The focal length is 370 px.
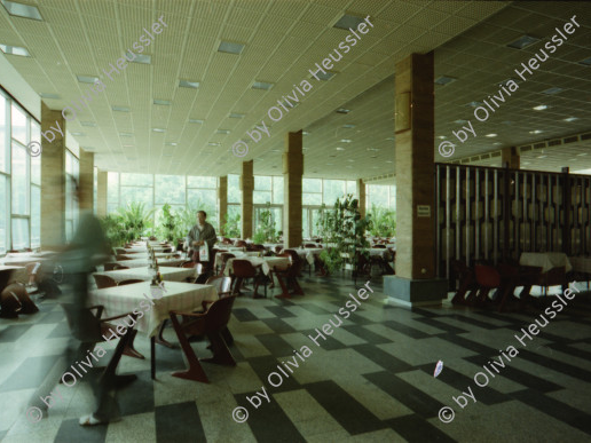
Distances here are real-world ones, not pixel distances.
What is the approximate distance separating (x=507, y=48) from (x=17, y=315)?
9.26 meters

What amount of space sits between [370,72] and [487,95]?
365 centimetres

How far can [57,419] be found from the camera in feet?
9.35

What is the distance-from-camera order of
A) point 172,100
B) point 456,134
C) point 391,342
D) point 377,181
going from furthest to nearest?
point 377,181
point 456,134
point 172,100
point 391,342

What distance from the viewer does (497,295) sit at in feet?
22.7

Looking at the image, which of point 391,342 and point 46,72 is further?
point 46,72

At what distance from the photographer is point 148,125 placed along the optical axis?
11.1 meters

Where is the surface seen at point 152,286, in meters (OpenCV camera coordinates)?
(-1.44, 0.66, 3.81)

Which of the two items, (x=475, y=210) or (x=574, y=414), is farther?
(x=475, y=210)

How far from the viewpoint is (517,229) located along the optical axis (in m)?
8.11

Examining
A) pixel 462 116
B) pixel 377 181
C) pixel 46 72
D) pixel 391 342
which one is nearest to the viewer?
pixel 391 342

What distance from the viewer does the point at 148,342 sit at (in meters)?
4.69

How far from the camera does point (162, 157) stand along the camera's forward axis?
15.9 metres

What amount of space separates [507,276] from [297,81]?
214 inches

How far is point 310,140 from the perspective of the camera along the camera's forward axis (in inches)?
546

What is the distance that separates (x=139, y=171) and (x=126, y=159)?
3.15 m

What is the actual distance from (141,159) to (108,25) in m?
11.8

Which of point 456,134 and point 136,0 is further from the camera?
point 456,134

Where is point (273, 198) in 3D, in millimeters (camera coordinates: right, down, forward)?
(-1357, -1402, 22947)

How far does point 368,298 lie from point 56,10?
680 centimetres

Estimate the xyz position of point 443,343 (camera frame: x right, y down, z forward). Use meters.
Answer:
(1.80, 1.49, 4.50)

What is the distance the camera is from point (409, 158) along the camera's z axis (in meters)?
6.48

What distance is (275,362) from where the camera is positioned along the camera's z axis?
3954 mm
